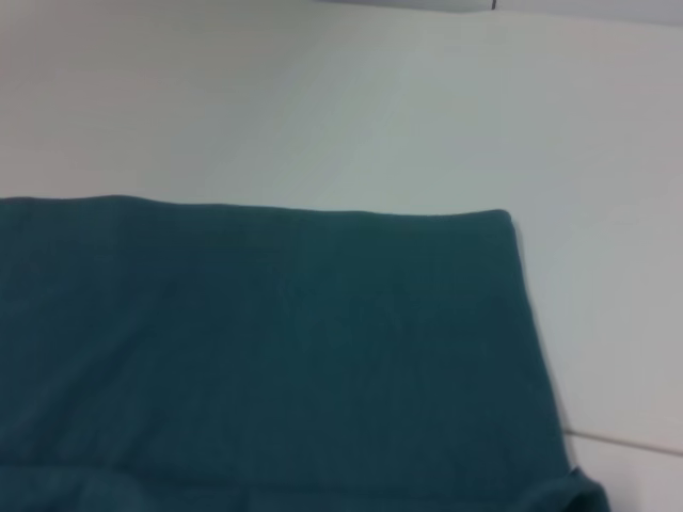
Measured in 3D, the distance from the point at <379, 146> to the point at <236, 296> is 0.20 meters.
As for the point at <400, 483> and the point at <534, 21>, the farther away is the point at <534, 21>.
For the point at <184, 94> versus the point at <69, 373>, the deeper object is the point at <184, 94>.
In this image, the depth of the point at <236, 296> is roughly 0.40 meters.
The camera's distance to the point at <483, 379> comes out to 0.35 meters.
